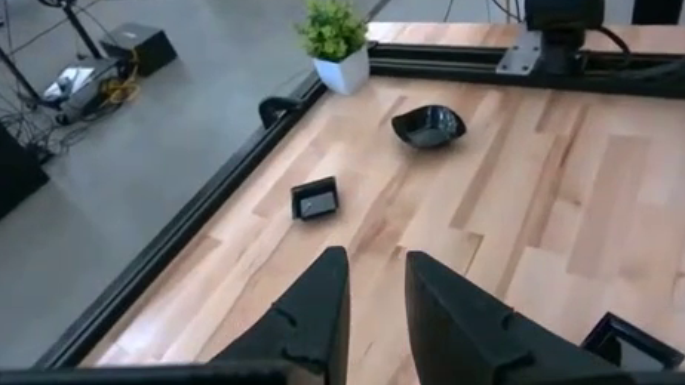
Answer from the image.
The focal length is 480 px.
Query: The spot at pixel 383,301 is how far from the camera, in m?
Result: Maybe 0.504 m.
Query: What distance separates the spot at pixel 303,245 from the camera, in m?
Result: I'd estimate 0.592 m.
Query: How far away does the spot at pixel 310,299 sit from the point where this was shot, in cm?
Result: About 7.9 cm from the camera.
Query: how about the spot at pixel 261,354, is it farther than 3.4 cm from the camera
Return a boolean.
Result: True
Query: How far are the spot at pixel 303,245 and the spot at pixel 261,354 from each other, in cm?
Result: roughly 53.4 cm
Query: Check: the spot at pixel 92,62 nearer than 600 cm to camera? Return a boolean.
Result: True
